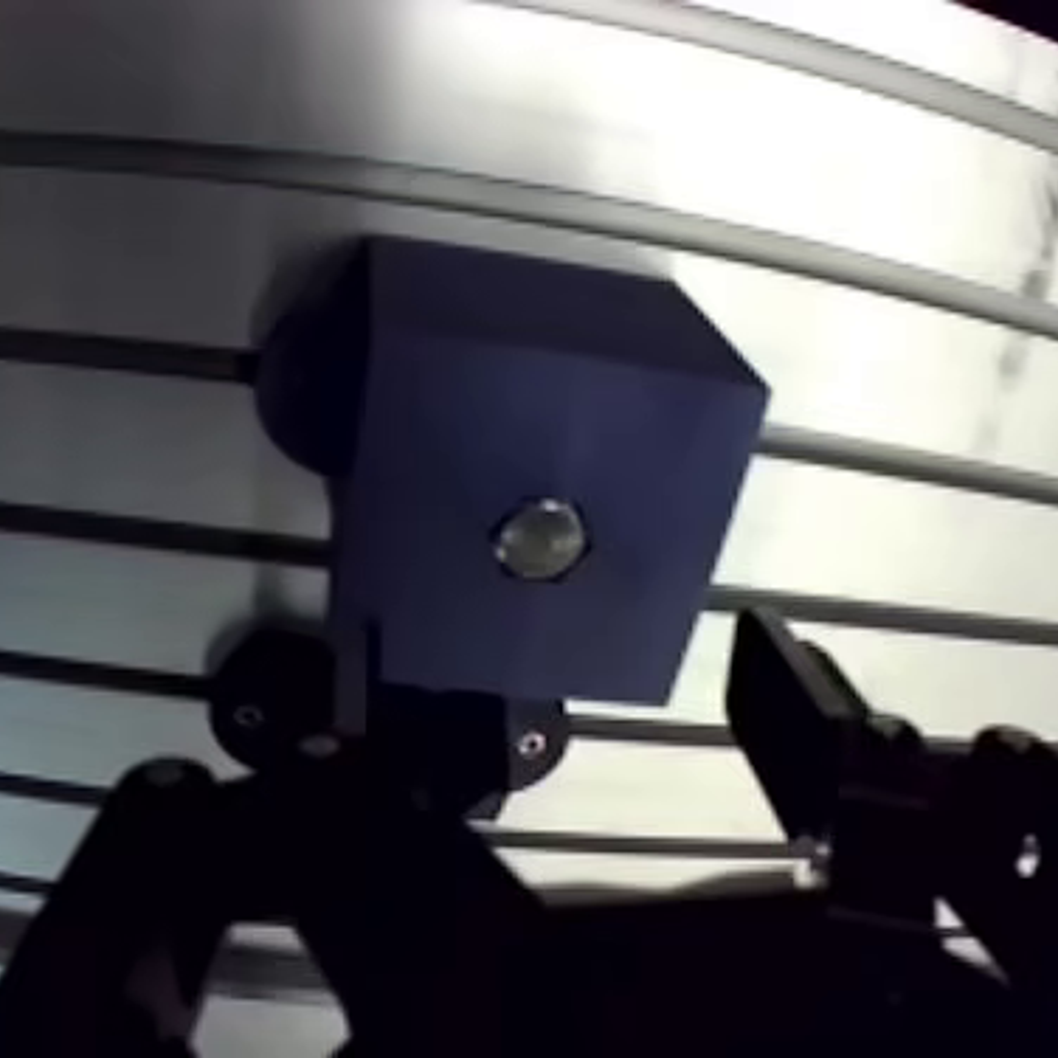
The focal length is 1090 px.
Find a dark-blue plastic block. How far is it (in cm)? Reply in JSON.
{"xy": [592, 381], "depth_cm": 18.8}
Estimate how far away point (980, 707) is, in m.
0.319
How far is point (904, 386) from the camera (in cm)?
26.2
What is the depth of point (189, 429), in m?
0.269
